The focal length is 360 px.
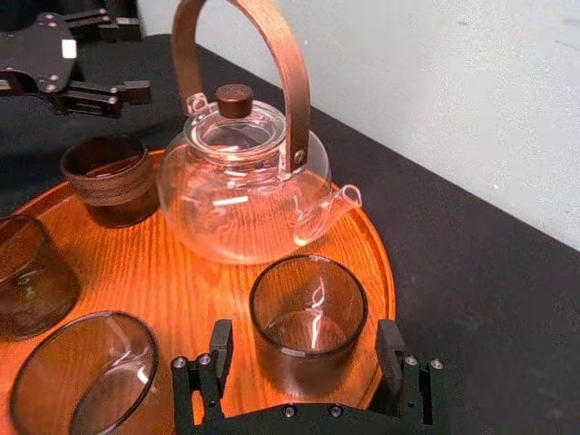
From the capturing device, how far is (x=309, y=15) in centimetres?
45.1

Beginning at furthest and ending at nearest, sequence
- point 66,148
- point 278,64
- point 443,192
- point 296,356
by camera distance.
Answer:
1. point 66,148
2. point 443,192
3. point 278,64
4. point 296,356

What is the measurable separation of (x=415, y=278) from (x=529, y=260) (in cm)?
10.5

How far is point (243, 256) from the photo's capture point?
274 millimetres

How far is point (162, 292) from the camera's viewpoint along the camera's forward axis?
0.905 ft

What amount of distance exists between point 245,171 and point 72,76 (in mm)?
163

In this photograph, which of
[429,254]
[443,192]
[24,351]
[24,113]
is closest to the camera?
[24,351]

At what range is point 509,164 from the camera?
1.088 feet

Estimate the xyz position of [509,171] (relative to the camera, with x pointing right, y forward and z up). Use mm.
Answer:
(208, 335, 44)

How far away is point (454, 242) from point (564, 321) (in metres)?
0.097

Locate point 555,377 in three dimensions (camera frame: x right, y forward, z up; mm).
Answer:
(174, 229, -105)

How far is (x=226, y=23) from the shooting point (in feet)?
2.002

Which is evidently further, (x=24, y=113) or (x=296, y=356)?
(x=24, y=113)

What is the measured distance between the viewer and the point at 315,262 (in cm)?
21.5

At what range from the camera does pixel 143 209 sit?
328 mm

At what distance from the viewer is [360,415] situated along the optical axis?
0.120 metres

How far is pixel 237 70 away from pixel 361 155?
325mm

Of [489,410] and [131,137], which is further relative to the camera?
[131,137]

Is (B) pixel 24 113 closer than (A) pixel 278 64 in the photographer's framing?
No

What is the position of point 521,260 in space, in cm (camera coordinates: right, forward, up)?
(19.9, 30.2, -3.7)

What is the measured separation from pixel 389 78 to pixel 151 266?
0.314 meters

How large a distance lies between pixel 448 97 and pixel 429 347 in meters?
0.242

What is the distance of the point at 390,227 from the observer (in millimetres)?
333
